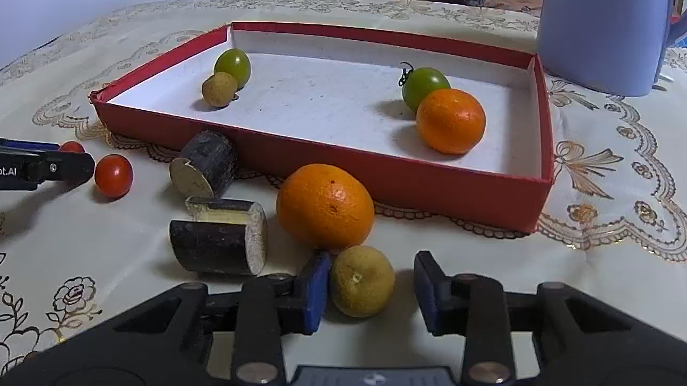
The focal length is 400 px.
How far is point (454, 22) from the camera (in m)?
0.527
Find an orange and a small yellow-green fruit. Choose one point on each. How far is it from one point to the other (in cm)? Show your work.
Orange: at (324, 206), depth ≈ 15.3 cm
Small yellow-green fruit: at (362, 271), depth ≈ 14.3 cm
Difference across the image ≈ 2.8 cm
Depth difference = 15.3 − 14.3 = 1.0 cm
Total distance = √(difference across the image² + depth difference²) = √(2.8² + 1.0²) = 3.0 cm
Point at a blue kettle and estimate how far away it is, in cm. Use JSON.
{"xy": [607, 31], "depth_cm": 32.4}
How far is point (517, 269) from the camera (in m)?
0.169
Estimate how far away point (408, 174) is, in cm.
18.7
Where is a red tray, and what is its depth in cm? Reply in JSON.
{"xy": [320, 96], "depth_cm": 31.0}
